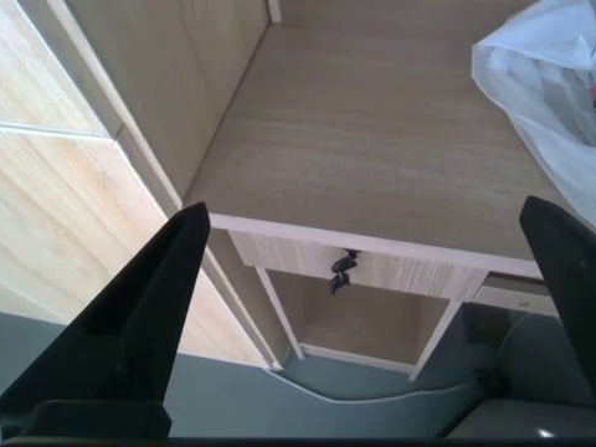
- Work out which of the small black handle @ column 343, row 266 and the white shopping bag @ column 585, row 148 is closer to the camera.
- I'd say the white shopping bag.
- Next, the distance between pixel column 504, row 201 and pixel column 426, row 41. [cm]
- It's about 25.0cm.
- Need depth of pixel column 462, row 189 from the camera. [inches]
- About 14.9in.
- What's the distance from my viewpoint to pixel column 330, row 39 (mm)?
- Roughly 516mm from the viewpoint.
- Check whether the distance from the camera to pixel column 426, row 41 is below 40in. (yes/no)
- yes
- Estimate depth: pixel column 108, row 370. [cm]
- The camera is 7.8cm from pixel column 108, row 370.
